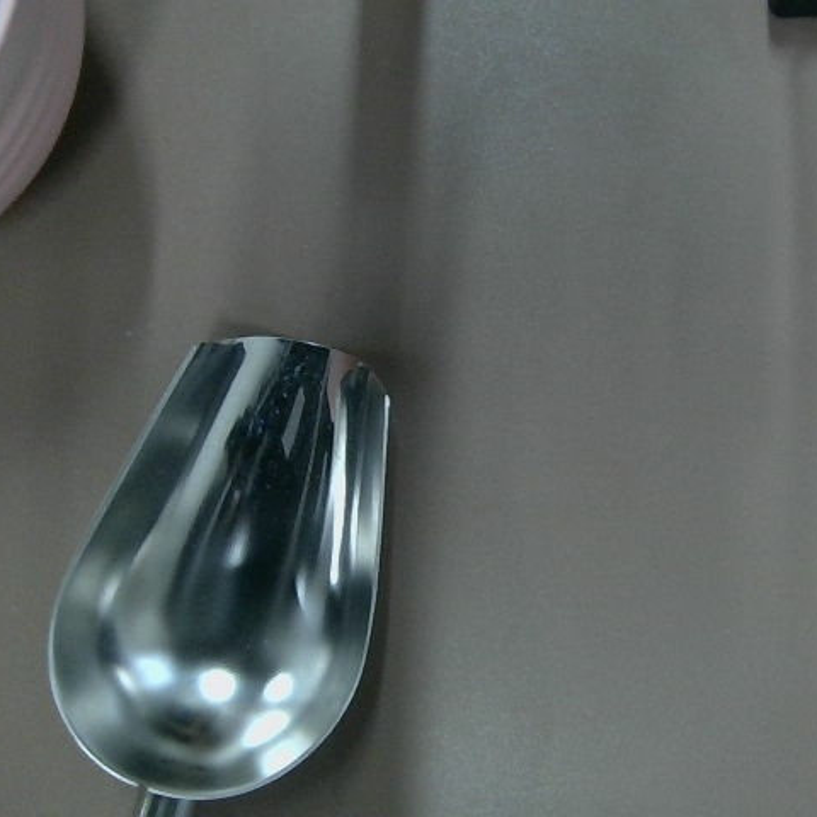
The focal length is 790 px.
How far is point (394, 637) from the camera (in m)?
0.28
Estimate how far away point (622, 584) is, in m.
0.28
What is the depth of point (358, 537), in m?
0.27
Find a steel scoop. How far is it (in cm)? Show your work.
Position in the image: (213, 617)
Edge pixels: (135, 784), (349, 356)
Span in the image = sqrt((349 - 135)**2 + (784 - 356)**2) = 479 px
Real span ~ 14.8 cm
Distance from the camera = focal length * real span / span in the image = 790 * 14.8 / 479 = 24.4 cm
